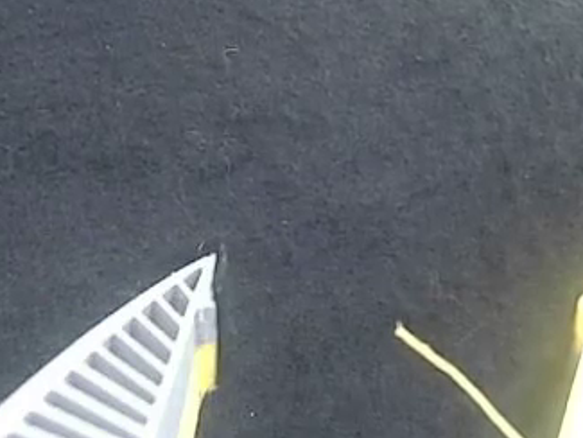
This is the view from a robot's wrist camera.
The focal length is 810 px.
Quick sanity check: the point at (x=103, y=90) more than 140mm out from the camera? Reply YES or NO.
YES
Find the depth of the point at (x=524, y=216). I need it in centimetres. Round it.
It's about 26cm away.
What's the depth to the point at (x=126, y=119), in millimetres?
229mm, roughly.
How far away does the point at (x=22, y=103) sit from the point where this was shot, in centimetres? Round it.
About 22cm.
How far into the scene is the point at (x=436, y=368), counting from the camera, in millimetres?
233mm, roughly.
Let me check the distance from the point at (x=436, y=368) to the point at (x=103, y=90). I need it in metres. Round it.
Around 0.12m.
